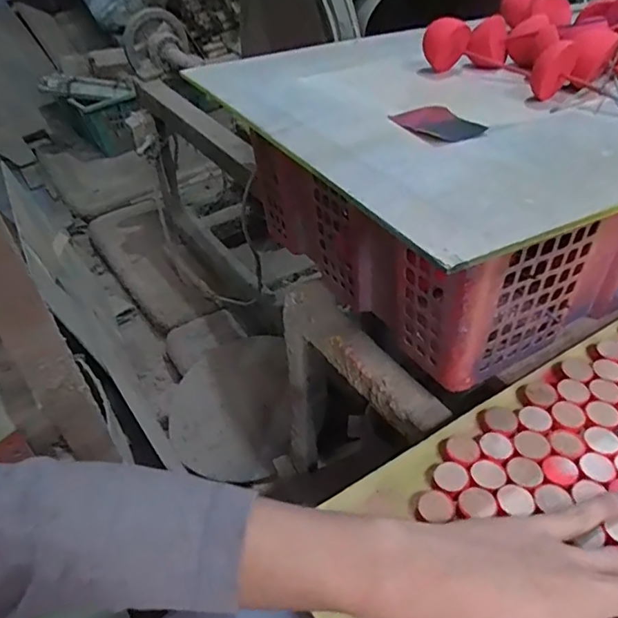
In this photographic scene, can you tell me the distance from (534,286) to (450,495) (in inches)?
5.91

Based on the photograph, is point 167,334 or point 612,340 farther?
point 167,334

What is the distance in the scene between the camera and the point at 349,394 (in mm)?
992

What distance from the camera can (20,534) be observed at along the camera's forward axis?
10.70 inches

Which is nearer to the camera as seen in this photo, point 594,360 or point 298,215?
point 594,360

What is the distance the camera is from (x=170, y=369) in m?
1.29

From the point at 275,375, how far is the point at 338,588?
0.83 metres

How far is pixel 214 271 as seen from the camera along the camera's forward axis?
1.43 m

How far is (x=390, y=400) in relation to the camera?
17.05 inches

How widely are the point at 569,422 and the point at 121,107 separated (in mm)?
1963

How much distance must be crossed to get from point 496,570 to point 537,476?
9.8 cm

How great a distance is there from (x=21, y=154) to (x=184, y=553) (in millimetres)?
2346

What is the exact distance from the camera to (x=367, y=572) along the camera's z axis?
256 mm

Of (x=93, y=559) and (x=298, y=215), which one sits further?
(x=298, y=215)

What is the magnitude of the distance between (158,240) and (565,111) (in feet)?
4.26

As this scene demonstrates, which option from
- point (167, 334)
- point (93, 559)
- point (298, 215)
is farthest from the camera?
point (167, 334)

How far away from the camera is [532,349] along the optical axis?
0.42 meters

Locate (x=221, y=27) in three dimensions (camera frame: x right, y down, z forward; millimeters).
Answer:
(-390, -1250, 2423)

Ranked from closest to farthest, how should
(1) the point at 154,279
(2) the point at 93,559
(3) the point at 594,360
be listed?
(2) the point at 93,559
(3) the point at 594,360
(1) the point at 154,279

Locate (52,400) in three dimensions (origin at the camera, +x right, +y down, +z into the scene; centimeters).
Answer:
(-24.4, 8.7, 50.9)

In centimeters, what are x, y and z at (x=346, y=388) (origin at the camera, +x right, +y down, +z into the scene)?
(6.9, 14.6, 98.6)

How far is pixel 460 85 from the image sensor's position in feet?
1.45

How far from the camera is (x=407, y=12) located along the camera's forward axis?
2.183 feet
